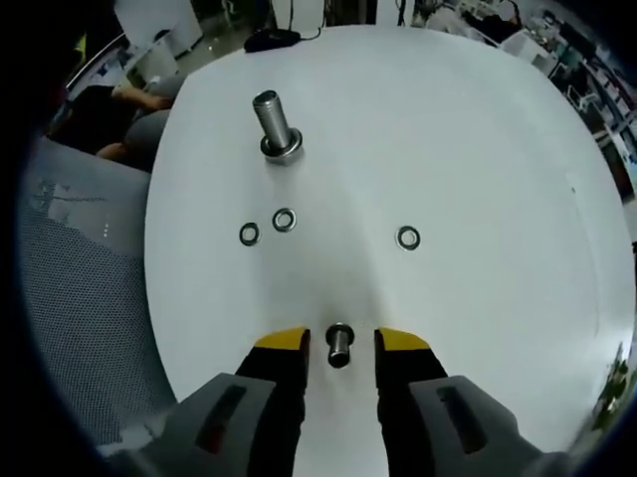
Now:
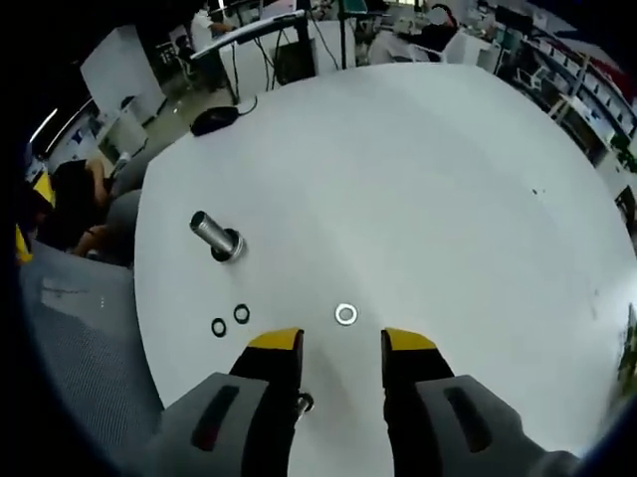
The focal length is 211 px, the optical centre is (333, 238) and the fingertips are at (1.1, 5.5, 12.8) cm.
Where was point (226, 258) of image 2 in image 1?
[276, 155]
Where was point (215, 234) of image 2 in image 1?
[277, 121]
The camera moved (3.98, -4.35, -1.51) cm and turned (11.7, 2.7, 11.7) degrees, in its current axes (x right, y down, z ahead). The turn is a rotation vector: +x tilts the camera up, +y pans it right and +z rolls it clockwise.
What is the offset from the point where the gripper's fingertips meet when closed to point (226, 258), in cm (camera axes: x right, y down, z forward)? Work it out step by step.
Match in image 1: (276, 155)
Lens distortion: too large to triangulate
Depth by eye ~ 18.4 cm
Right of the camera ~ -10.3 cm
Down from the camera ~ 2.0 cm
From the fingertips = (right, down, depth) - fingertips = (-10.3, 2.0, 18.4) - (1.1, 5.5, 12.8) = (-11.4, -3.5, 5.6) cm
Between the fingers? no
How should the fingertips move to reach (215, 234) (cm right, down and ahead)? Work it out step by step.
Match in image 1: (277, 121)
Lens distortion: too large to triangulate
Depth by eye ~ 16.0 cm
Right of the camera ~ -10.0 cm
Down from the camera ~ -0.4 cm
From the fingertips = (right, down, depth) - fingertips = (-10.0, -0.4, 16.0) - (1.1, 5.5, 12.8) = (-11.1, -5.9, 3.2) cm
Between the fingers? no
